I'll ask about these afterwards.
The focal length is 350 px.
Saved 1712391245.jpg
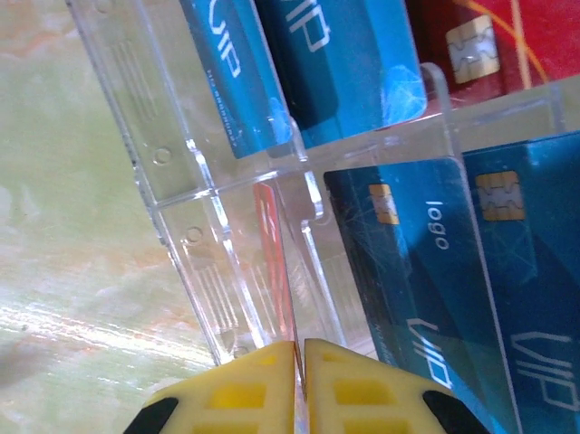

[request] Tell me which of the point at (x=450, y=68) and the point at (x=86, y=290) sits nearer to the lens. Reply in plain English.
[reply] Closer: the point at (x=450, y=68)
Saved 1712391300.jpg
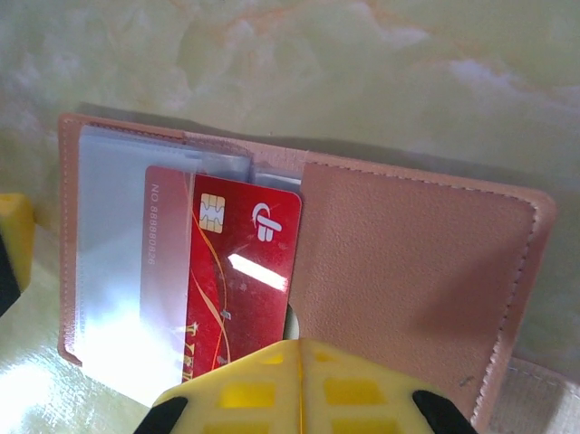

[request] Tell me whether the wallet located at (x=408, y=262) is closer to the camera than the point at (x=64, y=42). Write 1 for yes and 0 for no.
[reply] 1
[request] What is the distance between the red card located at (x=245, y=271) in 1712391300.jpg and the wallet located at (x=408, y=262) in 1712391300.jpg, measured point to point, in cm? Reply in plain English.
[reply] About 4.7 cm.
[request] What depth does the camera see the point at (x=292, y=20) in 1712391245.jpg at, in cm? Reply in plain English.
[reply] Roughly 8.5 cm from the viewpoint.
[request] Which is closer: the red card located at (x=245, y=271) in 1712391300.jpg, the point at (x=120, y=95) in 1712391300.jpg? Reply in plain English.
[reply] That would be the red card located at (x=245, y=271) in 1712391300.jpg.
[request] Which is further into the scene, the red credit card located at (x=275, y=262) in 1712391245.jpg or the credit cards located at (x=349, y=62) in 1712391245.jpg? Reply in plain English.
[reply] The red credit card, by depth.
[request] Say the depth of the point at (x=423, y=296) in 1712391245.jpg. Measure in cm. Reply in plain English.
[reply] 9.1 cm or so.
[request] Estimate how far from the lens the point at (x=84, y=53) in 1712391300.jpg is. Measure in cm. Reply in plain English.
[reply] I'd say 13.2 cm.
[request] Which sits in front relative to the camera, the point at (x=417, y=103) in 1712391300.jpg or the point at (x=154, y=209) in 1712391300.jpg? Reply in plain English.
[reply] The point at (x=417, y=103) in 1712391300.jpg, by the look of it.
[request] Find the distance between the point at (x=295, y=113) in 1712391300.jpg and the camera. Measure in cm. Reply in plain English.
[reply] The depth is 10.2 cm.
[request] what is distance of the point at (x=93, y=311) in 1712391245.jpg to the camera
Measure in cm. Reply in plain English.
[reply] It's 15.5 cm away.
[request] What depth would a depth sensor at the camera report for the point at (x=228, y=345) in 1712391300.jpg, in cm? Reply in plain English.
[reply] The depth is 11.3 cm.
